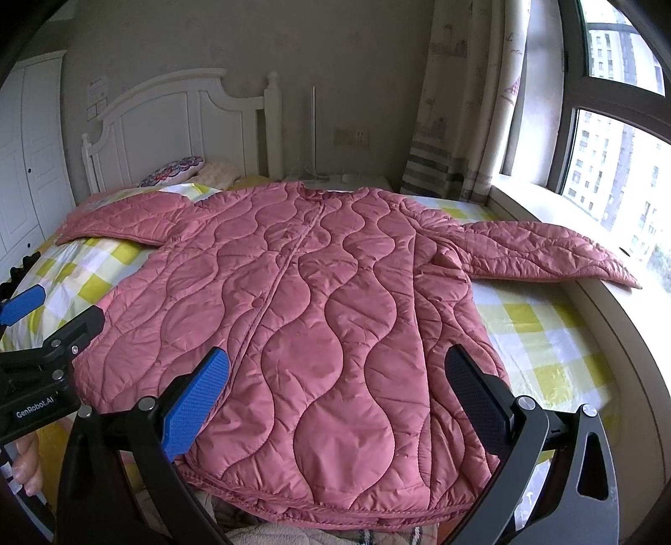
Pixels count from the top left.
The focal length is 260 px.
Need depth of point [433, 189] from the camera. Give it in centimeters.
108.2 centimeters

What's the z-distance of point [405, 279] from the camera, in centimeters?
31.5 centimeters

whats closer to the camera point [141, 208] or point [370, 155]
Point [141, 208]

Is point [271, 356] located more distant from the camera compared to point [360, 299]? Yes or no?
No

what's the real distance point [253, 419] to point [141, 208]
Give it in centimeters.
50.3 centimeters

I want to know how far point [253, 419] is from the camera. Give it in centimeters.
17.3 centimeters

